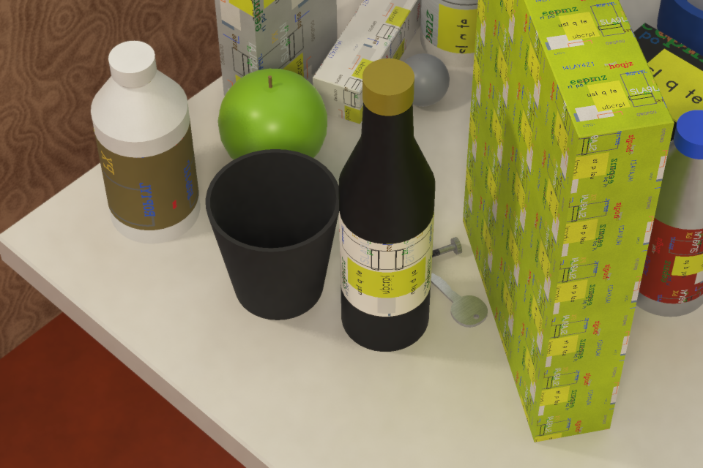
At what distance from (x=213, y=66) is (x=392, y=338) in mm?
874

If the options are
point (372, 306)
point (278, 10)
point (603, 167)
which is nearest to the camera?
point (603, 167)

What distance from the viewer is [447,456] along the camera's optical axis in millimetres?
1049

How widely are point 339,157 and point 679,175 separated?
0.933 ft

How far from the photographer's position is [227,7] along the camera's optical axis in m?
1.17

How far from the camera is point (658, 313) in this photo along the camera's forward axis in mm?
1117

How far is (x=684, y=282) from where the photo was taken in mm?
1089

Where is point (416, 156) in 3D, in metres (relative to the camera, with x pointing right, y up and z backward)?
(0.039, 0.046, -0.985)

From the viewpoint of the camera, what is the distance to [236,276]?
1.09 m

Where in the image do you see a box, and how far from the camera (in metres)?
(562, 197), 0.883 metres

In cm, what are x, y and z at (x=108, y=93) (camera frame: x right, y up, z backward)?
(-16.0, 9.2, -108.1)

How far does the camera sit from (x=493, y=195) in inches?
41.62

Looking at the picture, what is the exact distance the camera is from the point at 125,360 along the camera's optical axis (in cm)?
112.5

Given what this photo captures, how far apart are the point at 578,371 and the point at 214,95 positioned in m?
0.40

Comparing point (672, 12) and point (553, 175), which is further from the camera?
point (672, 12)

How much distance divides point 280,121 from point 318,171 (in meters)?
0.07

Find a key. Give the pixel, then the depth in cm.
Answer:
(462, 305), 112.2 cm

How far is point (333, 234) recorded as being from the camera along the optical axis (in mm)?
1077

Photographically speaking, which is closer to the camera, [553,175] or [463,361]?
[553,175]
